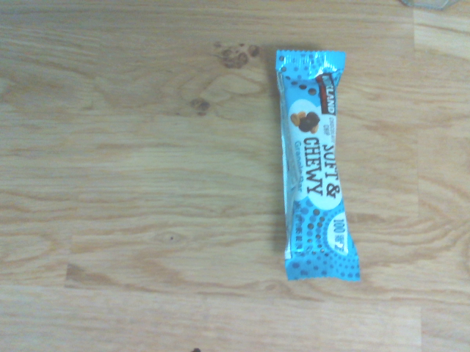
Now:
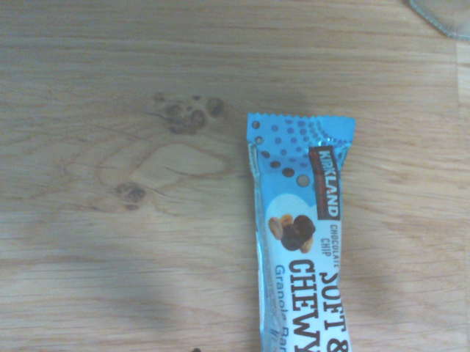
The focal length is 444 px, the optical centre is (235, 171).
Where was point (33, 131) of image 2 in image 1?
[137, 65]
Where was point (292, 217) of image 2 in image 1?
[305, 113]
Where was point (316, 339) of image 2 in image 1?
[320, 183]
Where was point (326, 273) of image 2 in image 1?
[326, 145]
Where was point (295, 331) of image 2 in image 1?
[307, 178]
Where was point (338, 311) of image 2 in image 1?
[334, 167]
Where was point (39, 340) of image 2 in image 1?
[146, 192]
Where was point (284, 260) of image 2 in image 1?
[300, 138]
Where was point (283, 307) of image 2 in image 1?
[300, 165]
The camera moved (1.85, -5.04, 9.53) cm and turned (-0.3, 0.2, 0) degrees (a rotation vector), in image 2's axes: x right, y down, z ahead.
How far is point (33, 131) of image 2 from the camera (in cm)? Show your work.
In image 1: (137, 65)
Lens distortion: small
Corrected for the turn = (137, 65) rotated by (0.3, -0.2, 0) degrees = (135, 62)
Disparity in x = 135 - 33 = 102 px
Pixels from centre = 135 - 235 = -100 px
Depth = (focal length * move right - pixels from centre * move ahead) / disparity = (444 * 1.85 - (-100) * 9.53) / 102 = (821.4 - (-953)) / 102 = 1774.4 / 102 = 17.4 cm
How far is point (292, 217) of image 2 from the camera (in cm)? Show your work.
In image 1: (305, 113)
Lens distortion: small
Corrected for the turn = (305, 113) rotated by (0.3, -0.2, 0) degrees = (303, 111)
Disparity in y = 111 - 217 = -106 px
Pixels from centre = 111 - 171 = -60 px
Depth = (focal length * move down - pixels from centre * move ahead) / disparity = (444 * (-5.04) - (-60) * 9.53) / (-106) = (-2237.76 - (-571.8)) / (-106) = -1665.96 / (-106) = 15.7 cm
